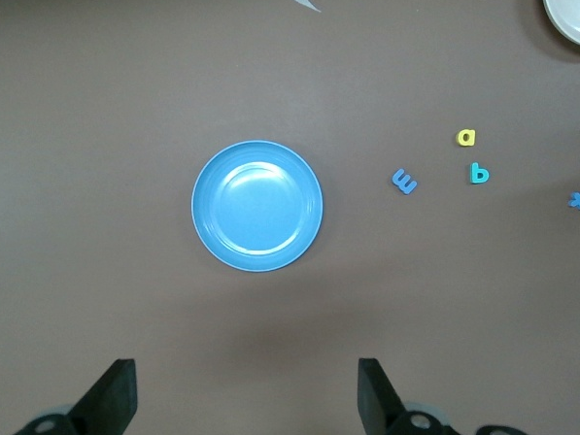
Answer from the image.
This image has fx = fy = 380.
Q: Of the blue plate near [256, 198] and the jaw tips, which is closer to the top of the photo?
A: the blue plate near [256, 198]
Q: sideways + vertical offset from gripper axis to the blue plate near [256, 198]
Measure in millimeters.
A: left: 14 mm; up: 65 mm
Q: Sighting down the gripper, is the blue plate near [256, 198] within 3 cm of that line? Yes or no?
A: no
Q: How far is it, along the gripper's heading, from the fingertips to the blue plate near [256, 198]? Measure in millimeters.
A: about 426 mm
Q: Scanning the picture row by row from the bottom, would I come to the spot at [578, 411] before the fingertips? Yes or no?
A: yes
